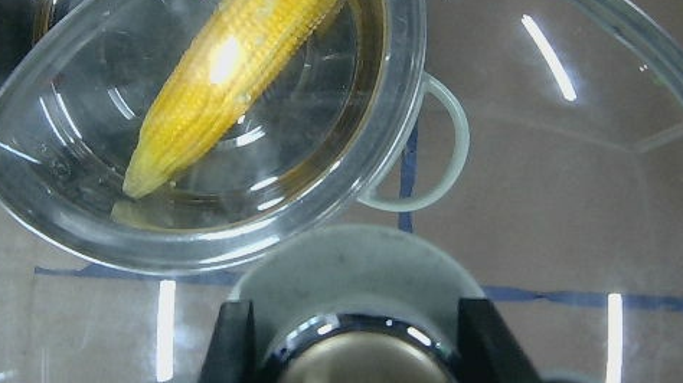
The lid @ (601, 209): still ahead of the fingertips after they advance 0.2 m in the direction they face? True or false? -> true
Is the lid @ (601, 209) to the gripper's left or to its right? -> Relative to the gripper, the lid @ (601, 209) is on the right.
